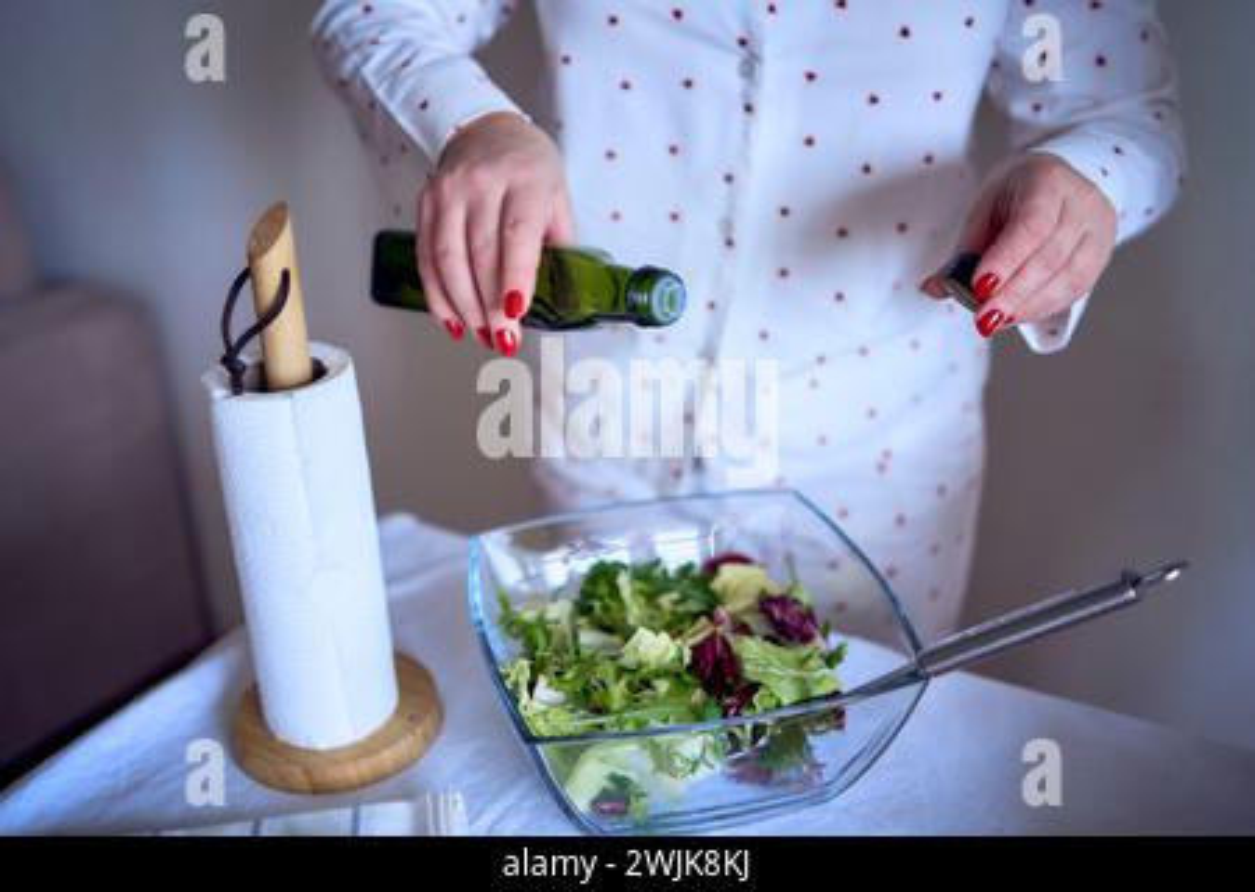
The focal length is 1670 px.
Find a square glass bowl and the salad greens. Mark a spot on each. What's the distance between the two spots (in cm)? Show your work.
Square glass bowl: pixel (709, 748), depth ~ 90.1 cm
Salad greens: pixel (667, 675), depth ~ 95.1 cm
Offset in the image plane ~ 3.8 cm
Depth offset = 95.1 - 90.1 = 5.0 cm
Total distance = sqrt(offset in the image plane**2 + depth offset**2) = sqrt(3.8**2 + 5.0**2) = 6.3 cm
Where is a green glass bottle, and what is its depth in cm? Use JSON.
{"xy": [556, 288], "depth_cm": 98.0}
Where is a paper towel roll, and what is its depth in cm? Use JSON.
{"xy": [308, 553], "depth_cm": 94.5}
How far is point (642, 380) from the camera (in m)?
1.21
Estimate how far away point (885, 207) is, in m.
1.14
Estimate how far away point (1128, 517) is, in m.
1.31
